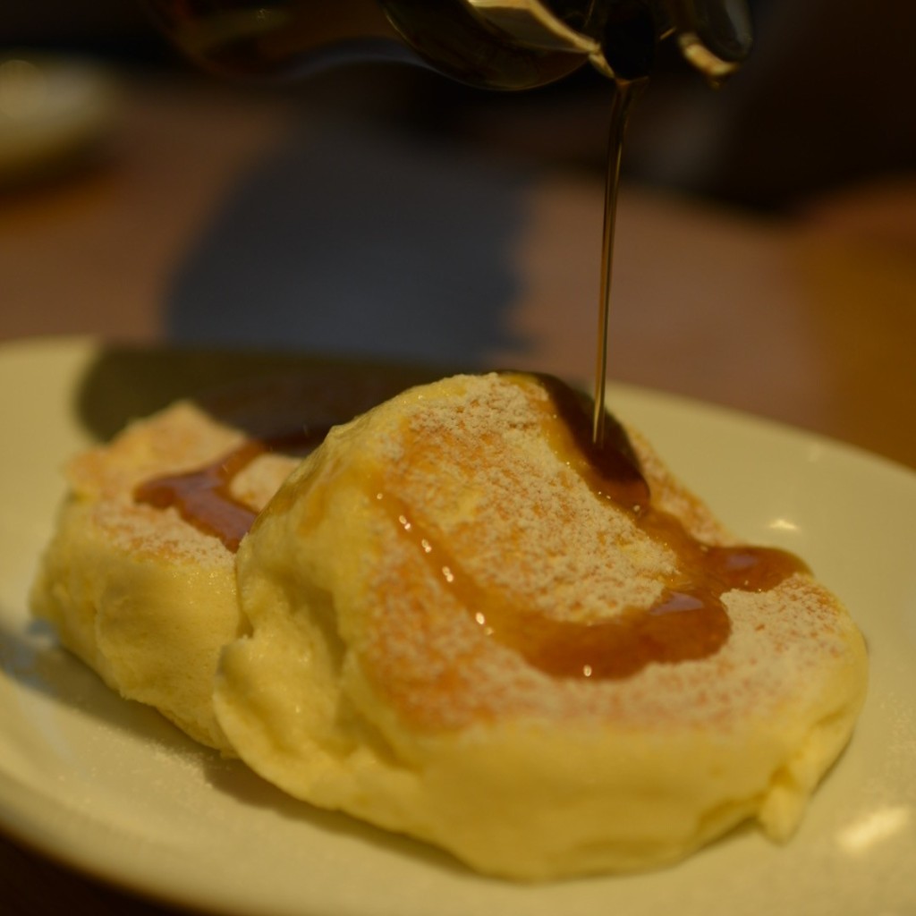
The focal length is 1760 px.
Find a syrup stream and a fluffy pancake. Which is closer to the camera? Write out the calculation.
Syrup stream: at (611, 218), depth ≈ 29.4 cm
Fluffy pancake: at (526, 645), depth ≈ 25.6 cm
Depths: 25.6 < 29.4
Answer: fluffy pancake
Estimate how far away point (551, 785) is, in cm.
24.3
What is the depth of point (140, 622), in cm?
28.3
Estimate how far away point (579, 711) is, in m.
0.246
